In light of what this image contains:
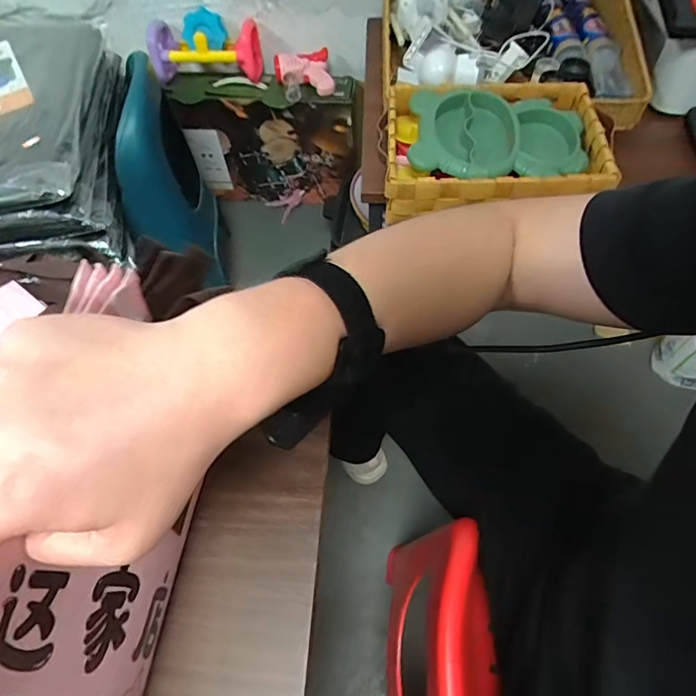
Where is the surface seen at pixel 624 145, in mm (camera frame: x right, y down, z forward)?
(513, -375, 872)

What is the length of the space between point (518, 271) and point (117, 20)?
1316 millimetres

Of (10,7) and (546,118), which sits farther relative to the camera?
(10,7)

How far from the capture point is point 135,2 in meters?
1.119

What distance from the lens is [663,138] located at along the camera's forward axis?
874 millimetres

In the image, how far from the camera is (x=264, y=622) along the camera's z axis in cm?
33.4

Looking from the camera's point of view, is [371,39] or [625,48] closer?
[625,48]

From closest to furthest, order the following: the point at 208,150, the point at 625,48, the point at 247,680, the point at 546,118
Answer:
1. the point at 247,680
2. the point at 546,118
3. the point at 625,48
4. the point at 208,150

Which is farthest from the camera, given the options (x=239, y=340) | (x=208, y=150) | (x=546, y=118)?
(x=208, y=150)

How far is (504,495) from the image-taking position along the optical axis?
58.4 cm

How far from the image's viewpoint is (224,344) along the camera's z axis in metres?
0.199

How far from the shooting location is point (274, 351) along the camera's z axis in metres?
0.206

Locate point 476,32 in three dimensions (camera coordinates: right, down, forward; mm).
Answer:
(266, -652, 972)

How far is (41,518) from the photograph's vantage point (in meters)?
0.159

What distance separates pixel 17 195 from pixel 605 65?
3.385 feet

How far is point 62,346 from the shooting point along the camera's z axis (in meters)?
0.179

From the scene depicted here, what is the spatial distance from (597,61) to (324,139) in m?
0.654

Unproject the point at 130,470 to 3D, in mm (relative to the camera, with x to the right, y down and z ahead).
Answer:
(-81, 46, 175)

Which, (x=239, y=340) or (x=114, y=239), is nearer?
(x=239, y=340)

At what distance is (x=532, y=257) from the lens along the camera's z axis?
1.005 ft

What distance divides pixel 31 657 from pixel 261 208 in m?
1.332

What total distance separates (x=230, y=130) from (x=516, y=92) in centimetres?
76.4

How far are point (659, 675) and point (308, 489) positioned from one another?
286 mm
